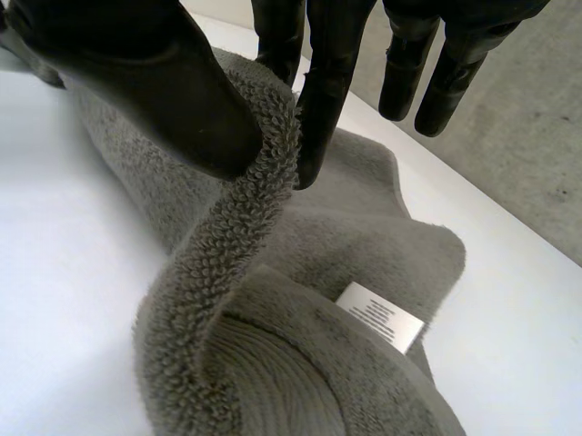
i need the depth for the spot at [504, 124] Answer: About 62.6 centimetres.
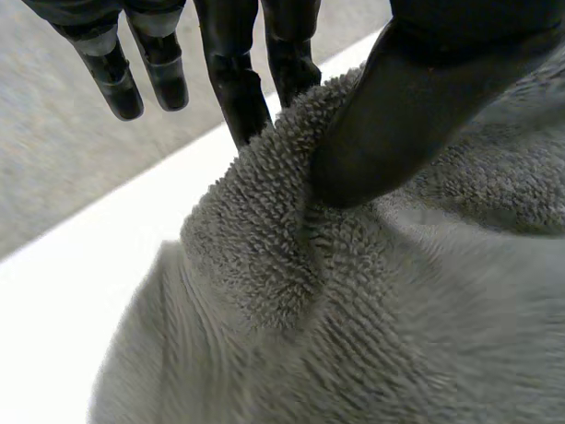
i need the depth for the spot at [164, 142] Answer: About 62.4 centimetres.
